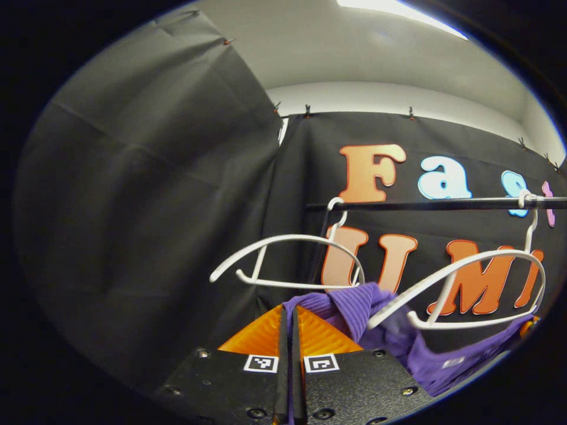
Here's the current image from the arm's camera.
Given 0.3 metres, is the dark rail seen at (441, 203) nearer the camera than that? Yes.
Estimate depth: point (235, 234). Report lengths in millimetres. ~665 millimetres.
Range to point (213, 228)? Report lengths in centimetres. ~55.8 centimetres.
